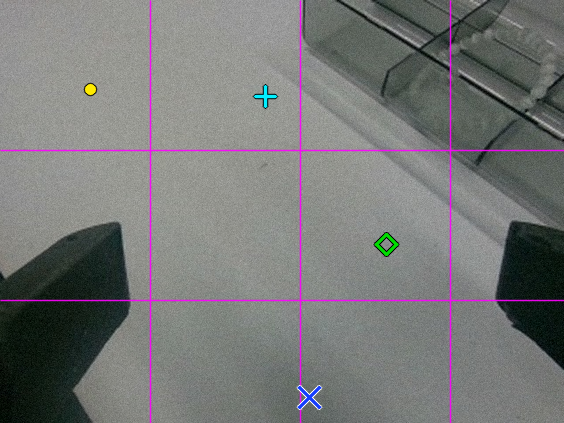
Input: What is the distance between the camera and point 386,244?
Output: Close to 17.2 centimeters.
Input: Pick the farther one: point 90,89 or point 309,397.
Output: Point 90,89 is farther.
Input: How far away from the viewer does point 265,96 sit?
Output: Approximately 21.6 centimeters.
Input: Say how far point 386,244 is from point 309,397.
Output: I'd say 7.3 centimeters.
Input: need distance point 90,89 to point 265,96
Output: It comes to 10.1 centimeters.
